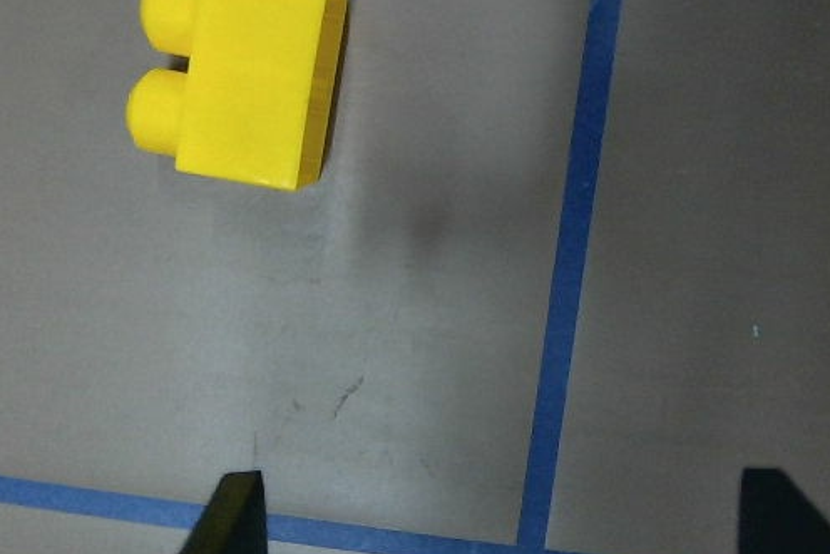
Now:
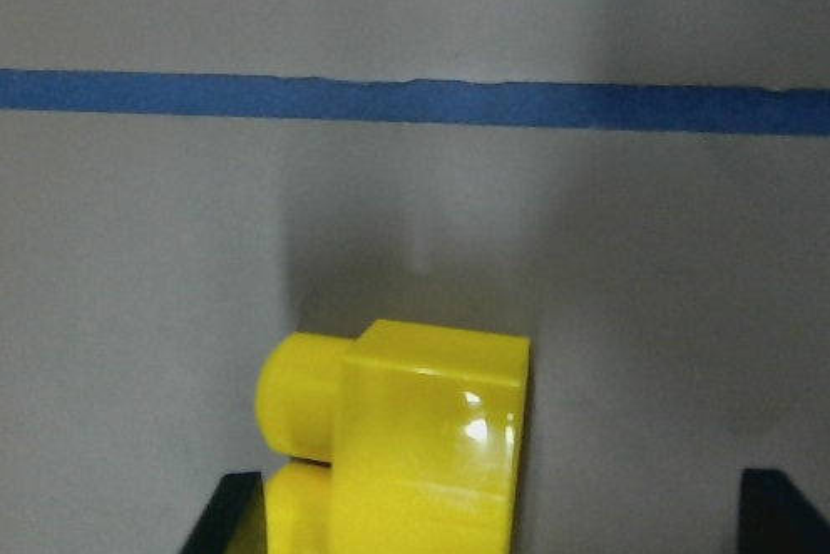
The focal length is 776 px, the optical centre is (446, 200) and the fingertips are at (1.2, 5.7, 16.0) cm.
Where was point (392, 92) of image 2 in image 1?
out of view
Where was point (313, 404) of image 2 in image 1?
[179, 14]
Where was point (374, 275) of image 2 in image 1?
out of view
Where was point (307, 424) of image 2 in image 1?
[174, 26]
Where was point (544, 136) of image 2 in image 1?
out of view
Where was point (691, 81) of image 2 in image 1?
out of view
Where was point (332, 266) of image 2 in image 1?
out of view
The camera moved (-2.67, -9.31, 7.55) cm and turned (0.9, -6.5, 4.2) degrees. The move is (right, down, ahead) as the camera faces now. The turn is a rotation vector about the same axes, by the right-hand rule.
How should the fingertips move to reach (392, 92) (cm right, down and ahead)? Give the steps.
In image 1: out of view, so can't triangulate
Estimated depth ~ 18.0 cm
Right of the camera = (x - centre x) * depth / focal length = (392 - 446) * 18.0 / 776 = -1.3 cm
Down from the camera = (y - centre y) * depth / focal length = (92 - 200) * 18.0 / 776 = -2.5 cm
Offset = (right, down, depth) - fingertips = (-1.3, -2.5, 18.0) - (1.2, 5.7, 16.0) = (-2.5, -8.2, 2.0) cm
Between the fingers? no
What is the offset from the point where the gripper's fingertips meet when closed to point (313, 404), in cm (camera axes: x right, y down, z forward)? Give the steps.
In image 1: (179, 14)
Lens distortion: small
With the camera's turn undone = (179, 14) rotated by (-0.9, 6.5, -4.2) degrees = (263, 49)
Disparity in y = 49 - 404 = -355 px
Pixels from centre = 49 - 200 = -151 px
Depth = (focal length * move down - pixels from centre * move ahead) / disparity = (776 * (-9.31) - (-151) * 7.55) / (-355) = (-7224.56 - (-1140.05)) / (-355) = -6084.51 / (-355) = 17.1 cm
Right of the camera = (x - centre x) * depth / focal length = (313 - 446) * 17.1 / 776 = -2.9 cm
Down from the camera = (y - centre y) * depth / focal length = (404 - 200) * 17.1 / 776 = 4.5 cm
Offset = (right, down, depth) - fingertips = (-2.9, 4.5, 17.1) - (1.2, 5.7, 16.0) = (-4.1, -1.2, 1.1) cm
Between the fingers? maybe
